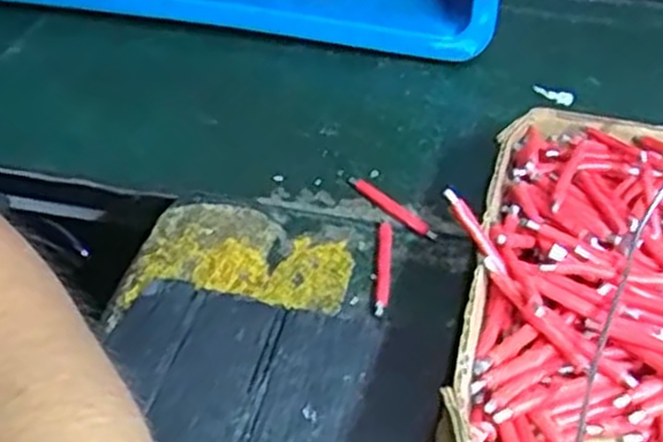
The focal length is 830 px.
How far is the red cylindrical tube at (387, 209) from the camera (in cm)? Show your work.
Opposite edges: (350, 179), (435, 237)
Physical size ≈ 5.0 cm
Size in pixels = √((435 - 350)² + (237 - 179)²) = 103 px
Distance from the camera = focal length · physical size / size in pixels = 830 · 5.0 / 103 = 40.3 cm
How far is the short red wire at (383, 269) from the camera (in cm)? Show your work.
Opposite edges: (385, 221), (380, 317)
Physical size ≈ 4.3 cm
Size in pixels = √((385 - 380)² + (317 - 221)²) = 96 px
Distance from the camera = focal length · physical size / size in pixels = 830 · 4.3 / 96 = 37.2 cm
